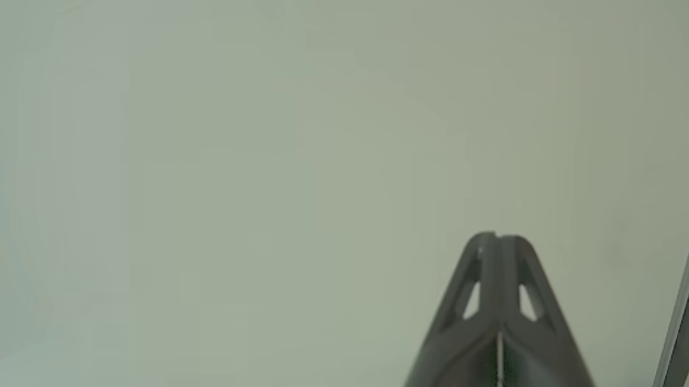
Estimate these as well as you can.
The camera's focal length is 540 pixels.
Is the spot at (188, 120) or the spot at (51, 247) the nearer one? Answer: spot at (188, 120)
Kindly provide the distance between the spot at (54, 308) and the spot at (51, 247). (in centimeters) Answer: 11.3
So how far away from us is the spot at (256, 235) in this picture (centimeters)? Answer: 80.7
Estimate depth: the spot at (363, 239). (in centimeters) Answer: 79.5
I need to know: is the spot at (275, 108) nearer the camera than the spot at (54, 308) is? (Y/N) Answer: Y
